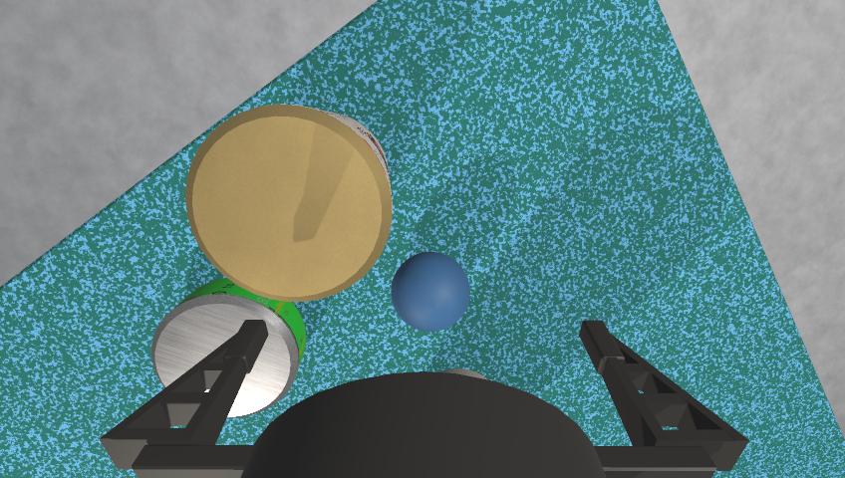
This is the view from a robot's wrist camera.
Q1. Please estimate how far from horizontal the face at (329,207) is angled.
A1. about 0 deg

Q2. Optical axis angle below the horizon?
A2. about 73 deg

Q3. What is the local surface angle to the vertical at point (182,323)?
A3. about 90 deg

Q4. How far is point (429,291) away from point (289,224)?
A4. about 10 centimetres

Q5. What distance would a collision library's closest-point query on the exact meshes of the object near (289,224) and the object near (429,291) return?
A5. about 3 centimetres

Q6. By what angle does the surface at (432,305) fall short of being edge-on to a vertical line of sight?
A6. about 84 deg

